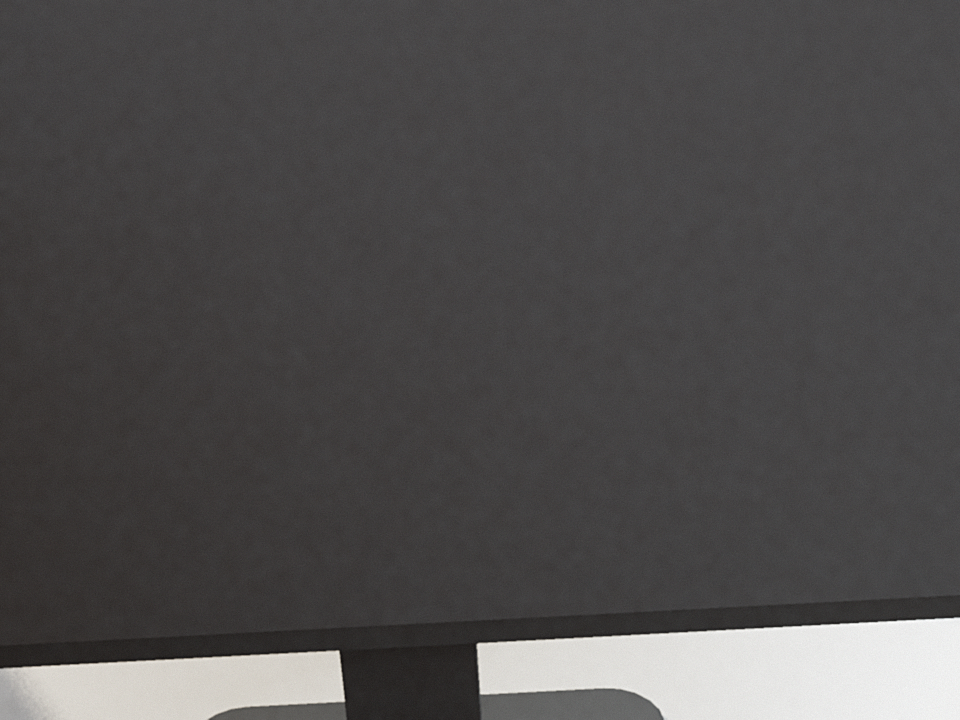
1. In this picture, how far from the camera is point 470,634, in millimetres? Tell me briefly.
The z-distance from the camera to point 470,634 is 584 mm.
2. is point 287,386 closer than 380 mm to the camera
Nope
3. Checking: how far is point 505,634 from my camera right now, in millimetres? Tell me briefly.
Point 505,634 sits 584 mm from the camera.
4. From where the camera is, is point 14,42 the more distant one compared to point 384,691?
Nope
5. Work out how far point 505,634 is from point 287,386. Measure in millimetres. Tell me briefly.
The distance from point 505,634 to point 287,386 is 135 mm.
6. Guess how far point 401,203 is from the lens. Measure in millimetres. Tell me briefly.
The distance between the lens and point 401,203 is 509 mm.
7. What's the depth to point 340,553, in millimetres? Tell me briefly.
The picture puts point 340,553 at a depth of 567 mm.
